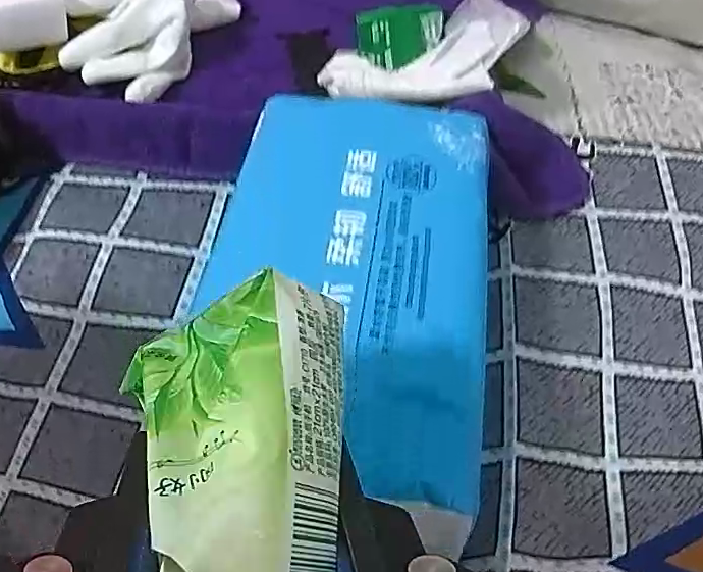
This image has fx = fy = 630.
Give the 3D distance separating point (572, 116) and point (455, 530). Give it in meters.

About 0.255 meters

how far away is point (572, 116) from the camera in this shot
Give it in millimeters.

About 327 millimeters

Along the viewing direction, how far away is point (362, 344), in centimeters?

About 16.5 centimeters

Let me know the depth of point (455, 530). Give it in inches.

About 5.8 inches

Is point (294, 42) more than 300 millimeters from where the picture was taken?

Yes

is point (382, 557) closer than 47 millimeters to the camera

No

